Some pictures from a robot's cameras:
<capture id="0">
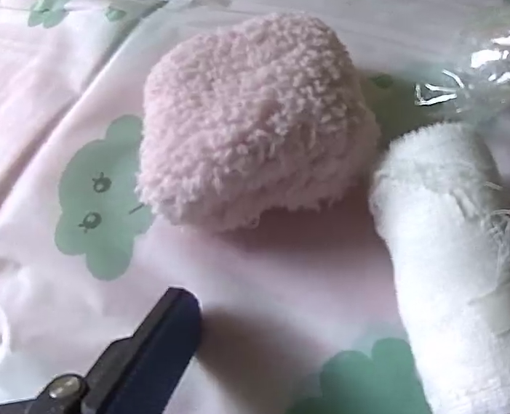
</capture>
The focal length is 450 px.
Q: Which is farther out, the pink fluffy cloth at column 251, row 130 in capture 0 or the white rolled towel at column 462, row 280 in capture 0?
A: the pink fluffy cloth
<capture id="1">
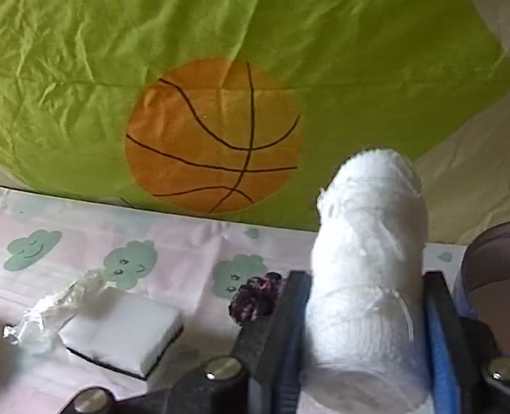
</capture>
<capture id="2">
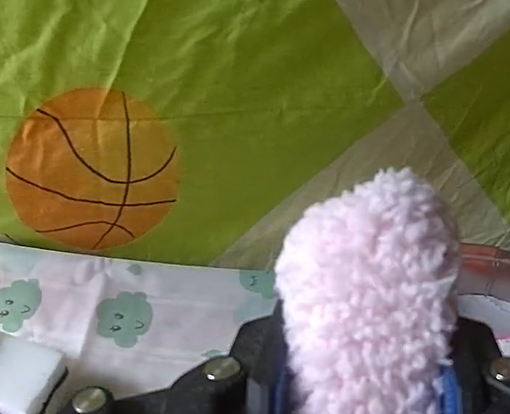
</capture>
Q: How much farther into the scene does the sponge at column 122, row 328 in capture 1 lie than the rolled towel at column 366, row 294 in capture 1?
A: ~15.2 centimetres
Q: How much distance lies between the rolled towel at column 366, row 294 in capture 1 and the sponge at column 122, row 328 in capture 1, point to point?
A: ~19.2 centimetres
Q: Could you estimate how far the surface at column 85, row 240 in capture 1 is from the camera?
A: ~38.1 centimetres
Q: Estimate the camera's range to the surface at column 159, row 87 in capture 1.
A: ~33.4 centimetres
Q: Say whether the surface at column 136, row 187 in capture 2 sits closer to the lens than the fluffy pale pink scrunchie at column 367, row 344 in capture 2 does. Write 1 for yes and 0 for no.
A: 0
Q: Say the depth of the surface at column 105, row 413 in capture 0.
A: ~7.5 centimetres
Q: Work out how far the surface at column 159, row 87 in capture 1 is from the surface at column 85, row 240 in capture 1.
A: ~15.2 centimetres
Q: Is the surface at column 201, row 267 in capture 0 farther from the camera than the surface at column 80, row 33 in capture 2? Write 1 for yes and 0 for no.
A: 0
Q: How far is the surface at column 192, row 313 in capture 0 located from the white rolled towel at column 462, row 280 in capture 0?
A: ~6.9 centimetres
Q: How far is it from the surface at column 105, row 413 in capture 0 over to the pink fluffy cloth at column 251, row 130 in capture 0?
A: ~7.6 centimetres
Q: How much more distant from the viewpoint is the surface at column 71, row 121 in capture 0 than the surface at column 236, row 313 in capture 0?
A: ~5.1 centimetres
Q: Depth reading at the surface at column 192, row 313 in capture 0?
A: ~11.7 centimetres
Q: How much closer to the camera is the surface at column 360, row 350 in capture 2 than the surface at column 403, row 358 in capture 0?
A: 3.1 centimetres
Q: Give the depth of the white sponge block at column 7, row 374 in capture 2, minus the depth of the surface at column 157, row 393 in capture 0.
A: 11.5 centimetres
